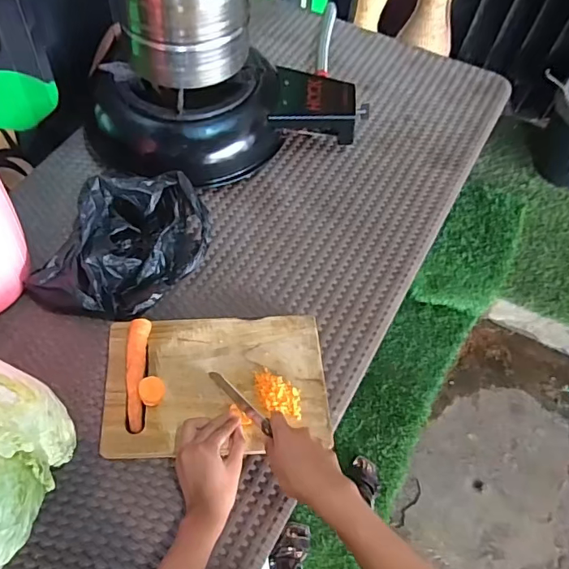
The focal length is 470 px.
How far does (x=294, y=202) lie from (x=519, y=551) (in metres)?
1.235

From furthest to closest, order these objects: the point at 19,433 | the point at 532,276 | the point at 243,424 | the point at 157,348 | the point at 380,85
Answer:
the point at 532,276
the point at 380,85
the point at 157,348
the point at 243,424
the point at 19,433

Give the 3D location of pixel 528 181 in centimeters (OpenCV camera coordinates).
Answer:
(93.1, -36.8, 210.1)

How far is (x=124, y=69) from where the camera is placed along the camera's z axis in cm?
83.8

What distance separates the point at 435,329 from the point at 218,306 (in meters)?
1.258

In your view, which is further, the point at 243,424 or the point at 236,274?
the point at 236,274

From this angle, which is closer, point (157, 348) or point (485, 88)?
point (157, 348)

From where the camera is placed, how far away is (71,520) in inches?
19.69

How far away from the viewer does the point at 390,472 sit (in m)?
1.433

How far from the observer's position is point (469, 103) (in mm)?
1099

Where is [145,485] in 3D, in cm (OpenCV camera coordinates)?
(-17.5, 25.4, 53.2)

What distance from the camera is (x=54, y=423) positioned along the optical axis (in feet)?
1.669

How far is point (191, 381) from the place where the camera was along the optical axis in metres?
0.616

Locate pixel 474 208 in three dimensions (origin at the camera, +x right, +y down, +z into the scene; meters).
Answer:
(0.688, -0.253, 1.951)

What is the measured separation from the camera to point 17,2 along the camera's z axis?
0.741 meters

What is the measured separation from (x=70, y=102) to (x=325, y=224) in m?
0.541

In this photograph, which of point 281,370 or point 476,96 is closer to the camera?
point 281,370

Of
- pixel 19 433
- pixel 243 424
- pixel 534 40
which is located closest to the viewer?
pixel 19 433

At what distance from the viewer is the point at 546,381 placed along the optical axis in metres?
1.733

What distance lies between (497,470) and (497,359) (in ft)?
1.383

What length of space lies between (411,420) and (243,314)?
1039 mm

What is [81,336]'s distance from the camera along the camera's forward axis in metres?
0.660

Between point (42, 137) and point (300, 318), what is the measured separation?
0.606 m
